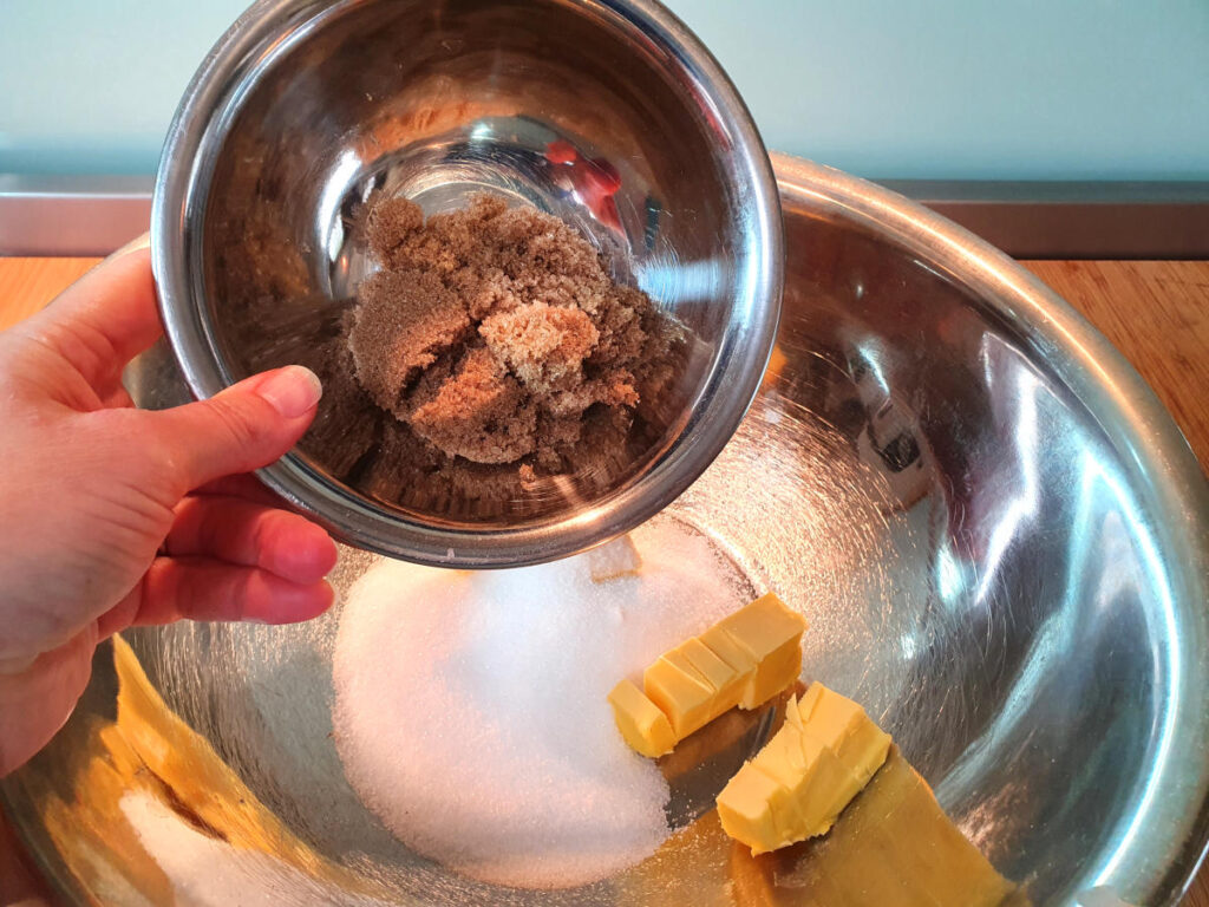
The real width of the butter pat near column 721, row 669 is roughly 24 mm.
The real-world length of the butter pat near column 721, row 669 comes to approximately 59 mm.
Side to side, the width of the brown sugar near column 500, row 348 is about 74 mm.
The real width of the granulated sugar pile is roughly 124 mm.
